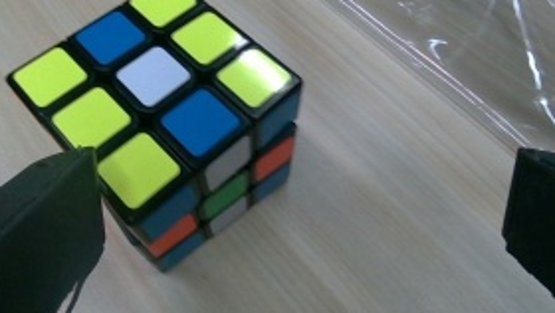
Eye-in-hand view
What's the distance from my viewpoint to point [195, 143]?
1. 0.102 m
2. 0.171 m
1
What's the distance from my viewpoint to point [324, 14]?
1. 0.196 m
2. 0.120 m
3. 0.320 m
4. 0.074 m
1
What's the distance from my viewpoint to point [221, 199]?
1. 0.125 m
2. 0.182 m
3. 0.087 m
1
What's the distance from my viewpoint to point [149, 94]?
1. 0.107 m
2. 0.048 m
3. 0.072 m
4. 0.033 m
1
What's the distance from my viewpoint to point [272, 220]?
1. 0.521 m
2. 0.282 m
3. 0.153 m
3
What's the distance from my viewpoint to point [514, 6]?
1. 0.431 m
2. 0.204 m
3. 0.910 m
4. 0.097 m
2
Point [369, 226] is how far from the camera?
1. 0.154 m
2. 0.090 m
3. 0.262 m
1
